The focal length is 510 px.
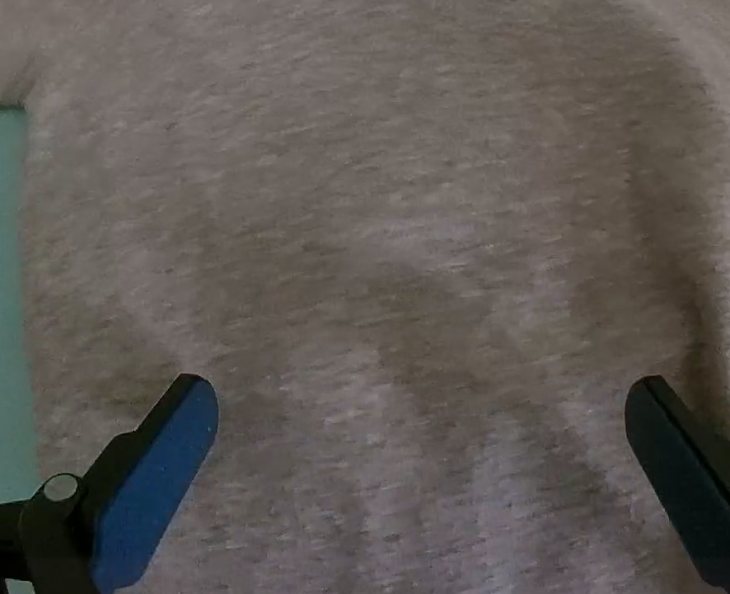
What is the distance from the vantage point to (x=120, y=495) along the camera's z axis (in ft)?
0.25

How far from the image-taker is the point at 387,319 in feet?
0.43

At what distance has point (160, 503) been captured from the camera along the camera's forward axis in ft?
0.29

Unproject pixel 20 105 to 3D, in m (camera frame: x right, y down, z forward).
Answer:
(-0.134, -0.066, 0.152)

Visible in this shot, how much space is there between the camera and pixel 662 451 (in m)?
0.09

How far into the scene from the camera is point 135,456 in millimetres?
86

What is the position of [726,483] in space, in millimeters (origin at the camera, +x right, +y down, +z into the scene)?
(59, 34, 66)

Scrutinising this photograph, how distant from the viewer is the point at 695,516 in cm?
7.2

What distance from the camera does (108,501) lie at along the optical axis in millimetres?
73

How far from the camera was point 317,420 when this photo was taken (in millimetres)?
127

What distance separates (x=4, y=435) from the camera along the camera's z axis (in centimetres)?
12.5
